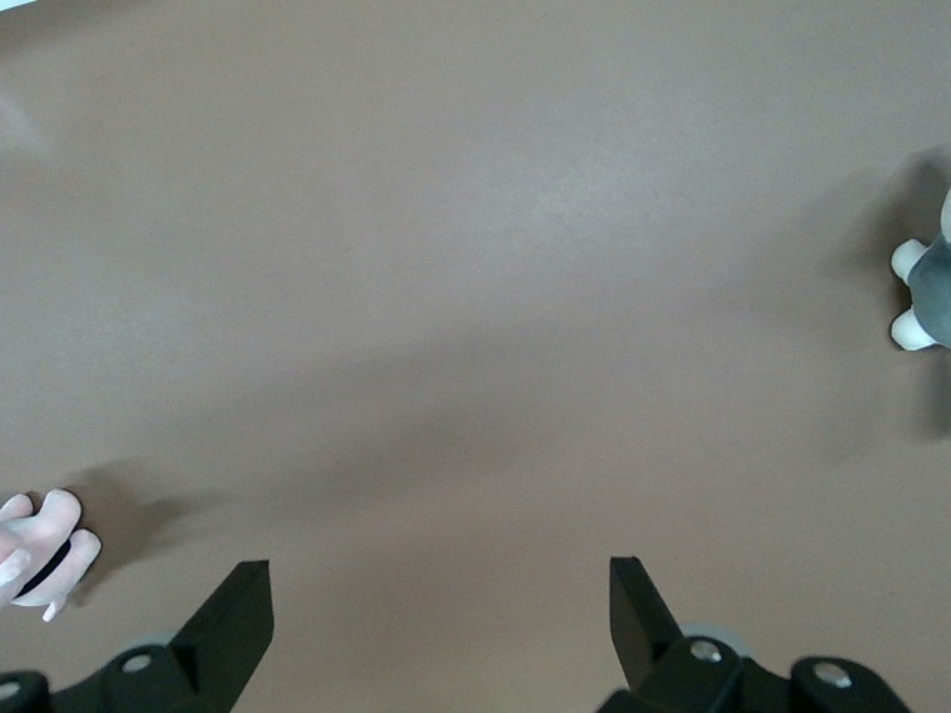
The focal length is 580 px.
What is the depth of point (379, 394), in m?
0.629
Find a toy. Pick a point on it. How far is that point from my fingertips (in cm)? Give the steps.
Where the fingertips would meet: at (441, 568), depth ≈ 16.4 cm
Toy: at (45, 557), depth ≈ 59.8 cm
Forward = object depth − fingertip depth = 59.8 − 16.4 = 43.4 cm
Right of the fingertips ≈ -44.5 cm
Down from the fingertips ≈ 14.9 cm
Straight-line distance = √(forward² + right² + down²) = √(43.4² + (-44.5)² + 14.9²) = 63.9 cm
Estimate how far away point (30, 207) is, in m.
0.605
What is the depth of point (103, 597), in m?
0.682
